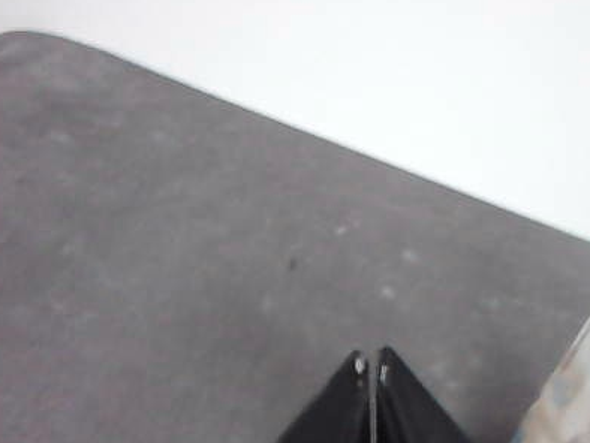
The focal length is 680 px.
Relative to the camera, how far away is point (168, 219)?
0.498m

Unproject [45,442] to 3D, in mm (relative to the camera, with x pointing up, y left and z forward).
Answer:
(-96, 108, 315)

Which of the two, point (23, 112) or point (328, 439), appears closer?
point (328, 439)

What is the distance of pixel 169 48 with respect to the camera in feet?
2.321

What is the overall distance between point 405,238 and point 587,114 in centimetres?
24.0

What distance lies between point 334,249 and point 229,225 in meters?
0.084

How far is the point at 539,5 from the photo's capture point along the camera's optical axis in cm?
61.6

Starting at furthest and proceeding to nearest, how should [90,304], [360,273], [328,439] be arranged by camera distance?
1. [360,273]
2. [90,304]
3. [328,439]

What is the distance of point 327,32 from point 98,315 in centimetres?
39.0

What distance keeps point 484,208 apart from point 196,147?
31.0 cm

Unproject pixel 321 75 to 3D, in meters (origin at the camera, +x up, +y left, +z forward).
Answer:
(0.149, -0.027, 0.689)

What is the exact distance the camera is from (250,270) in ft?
1.561

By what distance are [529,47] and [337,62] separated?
189mm

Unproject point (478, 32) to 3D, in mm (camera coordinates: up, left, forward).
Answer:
(184, -177, 639)

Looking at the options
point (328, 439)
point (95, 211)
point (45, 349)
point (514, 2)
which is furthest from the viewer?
point (514, 2)

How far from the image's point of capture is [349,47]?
2.200ft

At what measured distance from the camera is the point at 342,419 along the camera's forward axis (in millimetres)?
95

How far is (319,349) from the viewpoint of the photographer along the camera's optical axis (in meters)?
0.424

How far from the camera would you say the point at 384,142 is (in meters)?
0.709

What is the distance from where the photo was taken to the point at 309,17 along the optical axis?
2.182ft

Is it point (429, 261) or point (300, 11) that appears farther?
point (300, 11)

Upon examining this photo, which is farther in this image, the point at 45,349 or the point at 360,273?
the point at 360,273

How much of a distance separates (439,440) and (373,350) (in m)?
0.358
